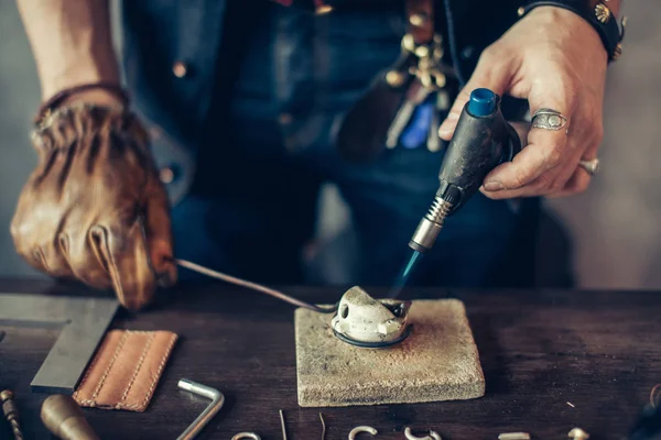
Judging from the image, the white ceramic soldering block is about 120 mm long.
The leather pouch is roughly 51 mm across.
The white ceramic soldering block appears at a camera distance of 692 mm.
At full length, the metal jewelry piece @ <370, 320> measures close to 51 mm.
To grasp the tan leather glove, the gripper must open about 114 mm.
